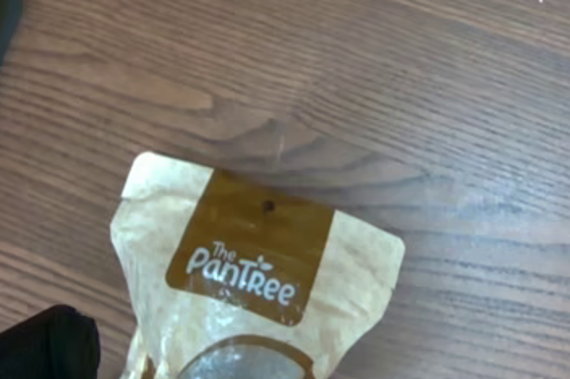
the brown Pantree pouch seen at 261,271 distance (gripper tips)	16.3 centimeters
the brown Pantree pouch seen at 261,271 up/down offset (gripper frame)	9.0 centimeters down
